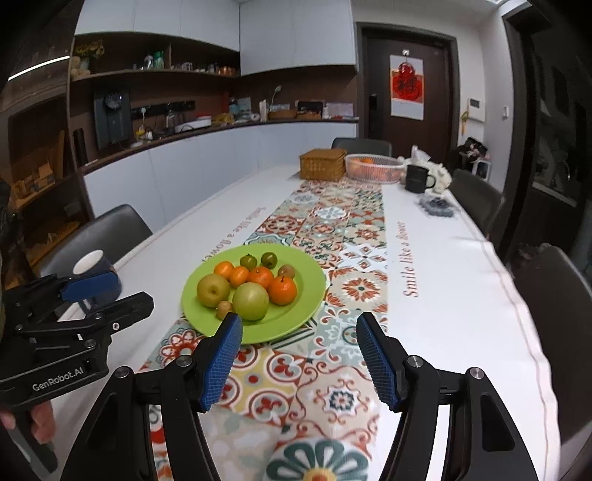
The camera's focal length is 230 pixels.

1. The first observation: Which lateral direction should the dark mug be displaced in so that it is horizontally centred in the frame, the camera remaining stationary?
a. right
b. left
b. left
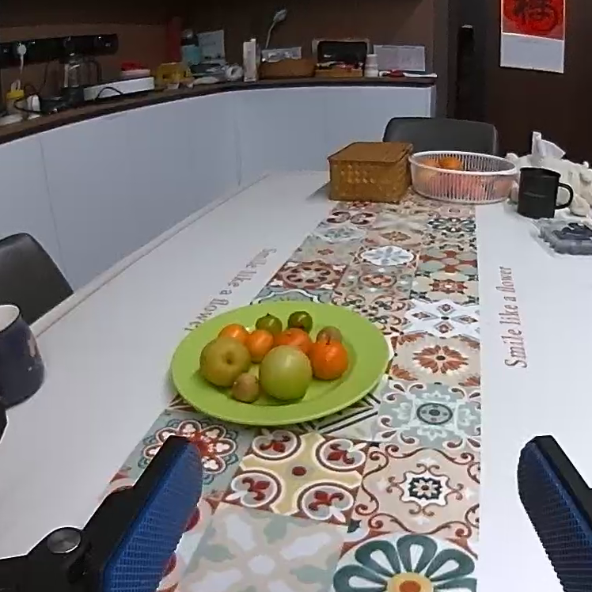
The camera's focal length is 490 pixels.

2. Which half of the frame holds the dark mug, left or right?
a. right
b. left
b. left
